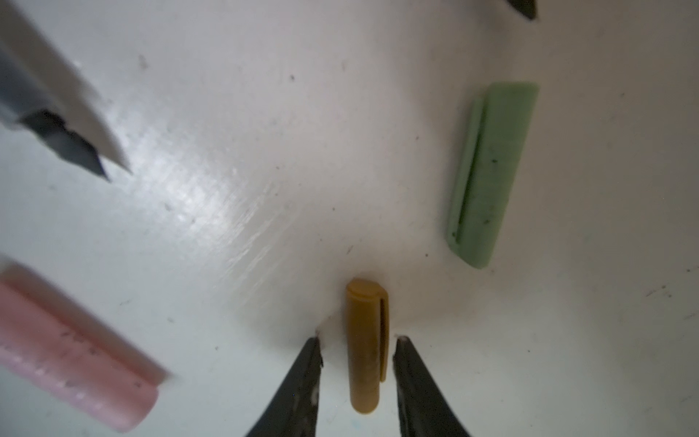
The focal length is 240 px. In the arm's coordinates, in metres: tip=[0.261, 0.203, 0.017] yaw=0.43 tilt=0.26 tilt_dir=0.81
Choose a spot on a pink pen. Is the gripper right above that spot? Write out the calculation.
Pink pen: pixel (107, 398)
Going straight down, the gripper lands at: (355, 352)
Error right in the picture ≈ -0.078 m
Error up in the picture ≈ 0.004 m
Picture right, in the arm's axes = (cos(yaw), sin(yaw)) = (cos(0.43), sin(0.43)) = (0.909, 0.417)
Picture up, in the arm's axes = (-sin(yaw), cos(yaw)) = (-0.417, 0.909)
Move = error right × picture right + error up × picture up = -0.078 × (0.909, 0.417) + 0.004 × (-0.417, 0.909) = (-0.073, -0.029) m
Target = tip + move = (0.261, 0.203) + (-0.073, -0.029) = (0.188, 0.174) m
Distance to move = √((-0.073)² + (-0.029)²) = 0.079 m
Lined up (within 0.02 m)? 0.079 ≥ 0.02, so no
